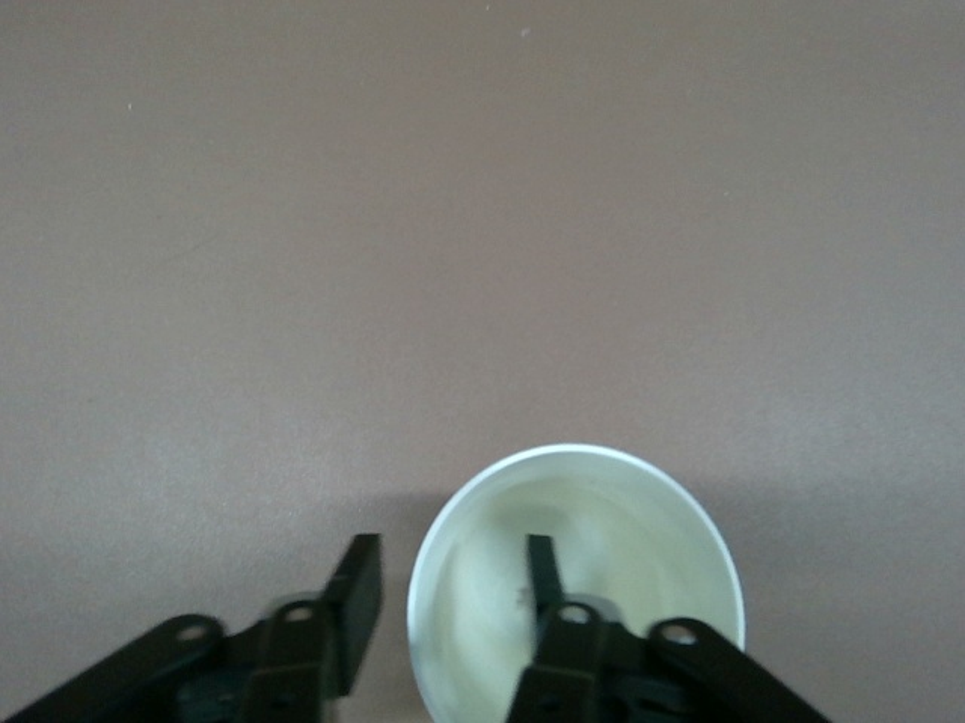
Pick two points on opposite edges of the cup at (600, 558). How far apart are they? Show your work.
Actual span ≈ 7.7 cm
Edge pixels: (407, 619), (712, 524)
Span in the image = sqrt((712 - 407)^2 + (619 - 524)^2) = 319 px
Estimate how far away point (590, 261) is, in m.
0.24
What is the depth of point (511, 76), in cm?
26.0
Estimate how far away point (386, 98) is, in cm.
25.5
